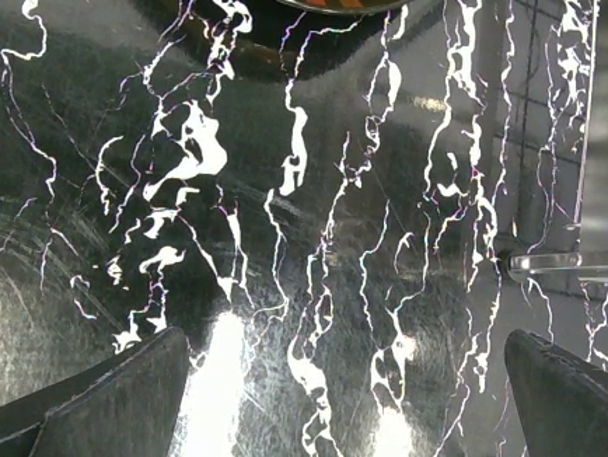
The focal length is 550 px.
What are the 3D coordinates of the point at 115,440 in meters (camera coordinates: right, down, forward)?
(-0.036, 0.040, 0.104)

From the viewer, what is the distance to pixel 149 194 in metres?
0.293

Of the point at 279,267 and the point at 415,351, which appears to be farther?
the point at 415,351

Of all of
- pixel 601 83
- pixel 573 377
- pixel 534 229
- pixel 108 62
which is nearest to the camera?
pixel 573 377

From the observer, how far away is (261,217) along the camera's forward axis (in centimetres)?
31.3

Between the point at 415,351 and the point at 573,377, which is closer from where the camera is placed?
the point at 573,377

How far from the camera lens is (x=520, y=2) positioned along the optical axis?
0.396 meters

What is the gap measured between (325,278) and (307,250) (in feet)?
0.065

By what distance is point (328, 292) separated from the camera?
0.323m

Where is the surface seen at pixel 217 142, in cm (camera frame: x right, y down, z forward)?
(-4.6, -4.6, 30.8)

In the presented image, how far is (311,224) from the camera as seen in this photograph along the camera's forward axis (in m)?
0.323

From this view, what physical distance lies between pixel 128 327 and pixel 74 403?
196mm

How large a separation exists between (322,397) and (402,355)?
0.059m

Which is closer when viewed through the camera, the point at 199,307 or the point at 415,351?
the point at 199,307

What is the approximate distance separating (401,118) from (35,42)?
20.4cm

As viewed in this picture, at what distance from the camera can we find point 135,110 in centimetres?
29.4

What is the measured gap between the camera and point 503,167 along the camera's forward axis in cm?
37.8

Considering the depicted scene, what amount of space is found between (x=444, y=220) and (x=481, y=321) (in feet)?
0.243

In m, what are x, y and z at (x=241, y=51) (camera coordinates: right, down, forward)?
(-0.034, -0.098, 0.318)

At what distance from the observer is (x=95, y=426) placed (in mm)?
97

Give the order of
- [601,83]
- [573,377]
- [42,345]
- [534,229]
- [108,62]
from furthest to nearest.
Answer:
[534,229]
[601,83]
[108,62]
[42,345]
[573,377]

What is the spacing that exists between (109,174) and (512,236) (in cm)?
26.2

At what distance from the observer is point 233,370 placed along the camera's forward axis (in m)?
0.299
